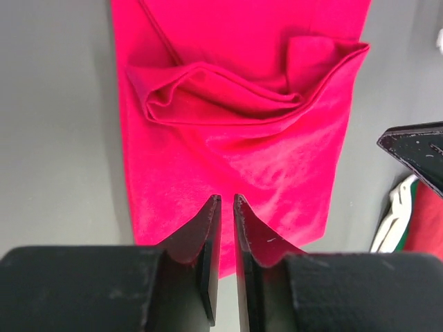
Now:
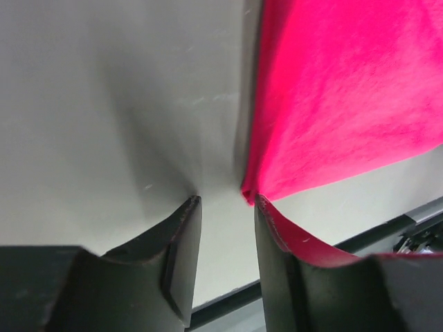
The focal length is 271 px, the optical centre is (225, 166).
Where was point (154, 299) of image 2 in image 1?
on the gripper
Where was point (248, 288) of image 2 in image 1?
out of view
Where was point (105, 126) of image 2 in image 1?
out of view
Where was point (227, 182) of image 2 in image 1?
out of view
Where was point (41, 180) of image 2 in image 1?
out of view
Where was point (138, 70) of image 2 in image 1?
out of view
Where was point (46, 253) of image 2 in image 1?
on the gripper
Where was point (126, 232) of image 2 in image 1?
out of view
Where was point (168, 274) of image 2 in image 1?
on the gripper
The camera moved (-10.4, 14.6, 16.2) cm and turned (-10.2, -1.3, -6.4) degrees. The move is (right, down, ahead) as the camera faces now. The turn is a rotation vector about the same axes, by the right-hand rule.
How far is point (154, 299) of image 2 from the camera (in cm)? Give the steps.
Match in image 1: it moves with the camera, so can't triangulate
Estimated depth ≈ 6.1 cm
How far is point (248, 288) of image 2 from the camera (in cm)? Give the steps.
Match in image 1: out of view, so can't triangulate
Estimated depth ≈ 27.9 cm
